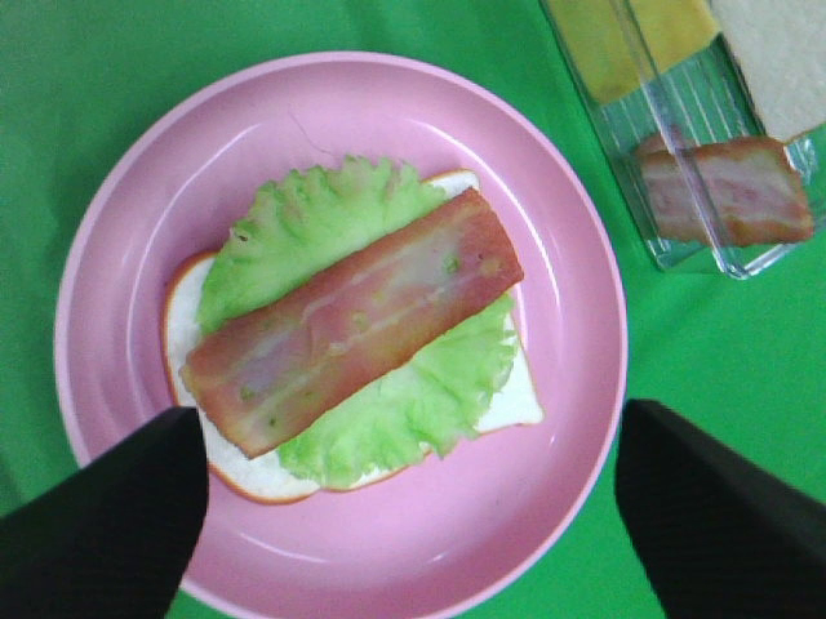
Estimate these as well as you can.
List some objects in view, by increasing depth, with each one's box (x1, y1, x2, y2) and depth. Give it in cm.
- bacon slice: [182, 188, 523, 458]; 21.4 cm
- white bread slice: [163, 169, 543, 503]; 21.9 cm
- green lettuce leaf: [197, 157, 518, 489]; 22.2 cm
- bacon slice: [636, 137, 814, 246]; 23.9 cm
- yellow cheese slice: [546, 0, 719, 103]; 24.1 cm
- pink plate: [55, 52, 627, 619]; 25.3 cm
- white bread slice: [711, 0, 826, 143]; 31.2 cm
- clear plastic container: [542, 0, 826, 279]; 32.9 cm

